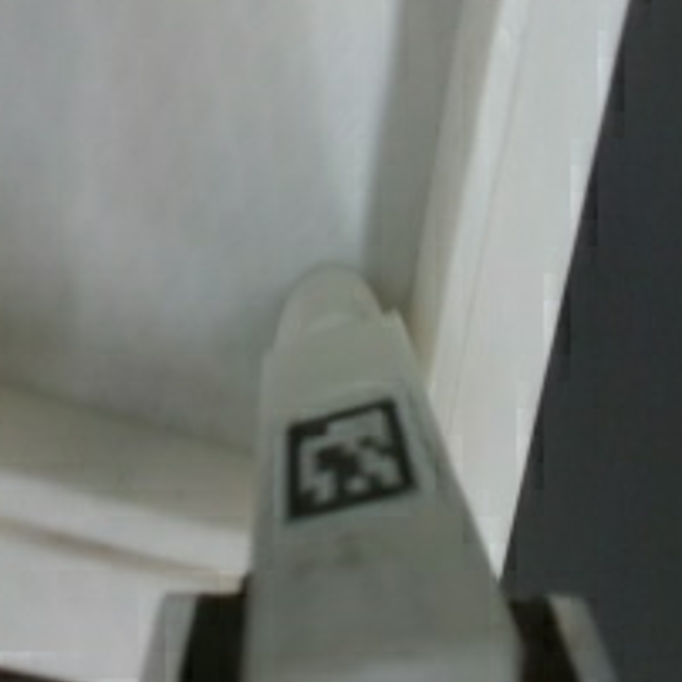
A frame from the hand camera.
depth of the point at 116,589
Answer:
12.9 cm
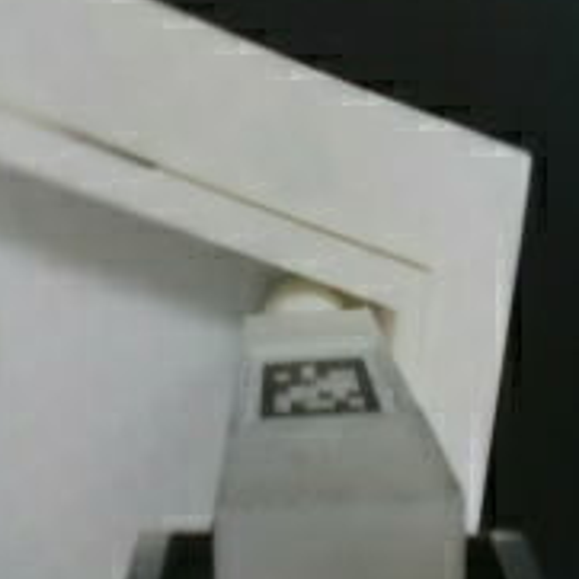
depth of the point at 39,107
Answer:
12.1 cm
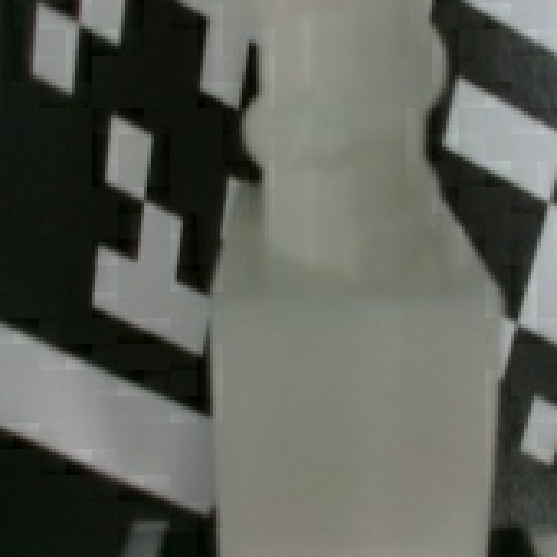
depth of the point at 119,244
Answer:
8.6 cm
